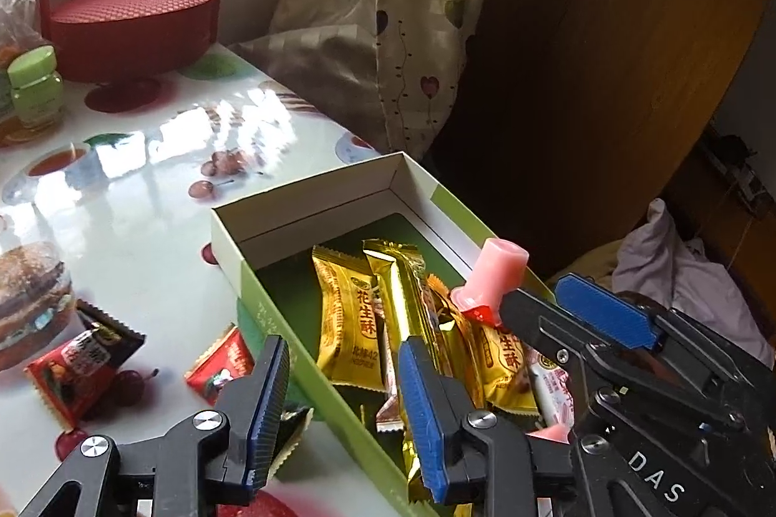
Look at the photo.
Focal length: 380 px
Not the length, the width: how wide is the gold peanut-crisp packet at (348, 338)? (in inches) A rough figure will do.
1 inch
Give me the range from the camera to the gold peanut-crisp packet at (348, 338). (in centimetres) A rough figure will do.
17 centimetres
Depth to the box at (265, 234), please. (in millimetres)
231 millimetres
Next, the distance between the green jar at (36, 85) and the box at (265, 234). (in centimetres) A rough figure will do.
26 centimetres
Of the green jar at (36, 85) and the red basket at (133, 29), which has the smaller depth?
The green jar
